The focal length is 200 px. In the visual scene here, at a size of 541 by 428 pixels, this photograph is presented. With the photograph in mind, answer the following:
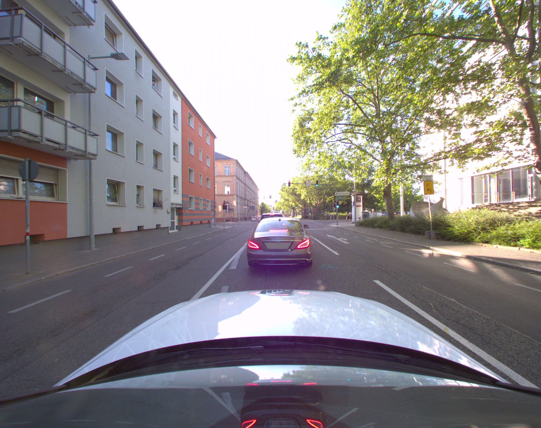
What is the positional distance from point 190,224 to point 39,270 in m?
14.5

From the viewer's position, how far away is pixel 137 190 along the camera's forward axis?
12.9 meters

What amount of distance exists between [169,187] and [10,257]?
398 inches

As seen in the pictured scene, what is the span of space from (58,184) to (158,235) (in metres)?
7.19

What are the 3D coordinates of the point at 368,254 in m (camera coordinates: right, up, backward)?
(3.55, -1.54, -7.62)

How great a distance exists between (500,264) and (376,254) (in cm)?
333

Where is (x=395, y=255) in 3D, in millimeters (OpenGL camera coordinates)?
(4400, -1535, -7323)

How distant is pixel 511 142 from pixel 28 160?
17711 millimetres

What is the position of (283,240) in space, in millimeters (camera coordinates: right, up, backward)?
(221, -676, -5033)

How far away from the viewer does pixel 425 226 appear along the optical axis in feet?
38.9

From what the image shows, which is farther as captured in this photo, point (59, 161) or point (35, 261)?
point (59, 161)

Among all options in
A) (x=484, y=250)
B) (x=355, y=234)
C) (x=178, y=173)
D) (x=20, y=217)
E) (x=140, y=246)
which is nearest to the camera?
(x=20, y=217)

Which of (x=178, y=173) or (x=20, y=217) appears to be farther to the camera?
(x=178, y=173)

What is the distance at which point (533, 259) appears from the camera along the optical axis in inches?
241

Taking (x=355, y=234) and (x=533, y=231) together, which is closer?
(x=533, y=231)

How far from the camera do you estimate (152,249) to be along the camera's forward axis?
9874mm

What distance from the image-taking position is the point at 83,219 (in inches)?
352

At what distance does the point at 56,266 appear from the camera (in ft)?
20.8

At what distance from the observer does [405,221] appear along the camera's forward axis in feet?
45.5

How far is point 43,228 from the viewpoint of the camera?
290 inches

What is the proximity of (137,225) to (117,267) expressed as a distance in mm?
6857

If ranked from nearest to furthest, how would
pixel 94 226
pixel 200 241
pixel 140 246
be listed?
1. pixel 94 226
2. pixel 140 246
3. pixel 200 241

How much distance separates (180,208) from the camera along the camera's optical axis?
18.3m
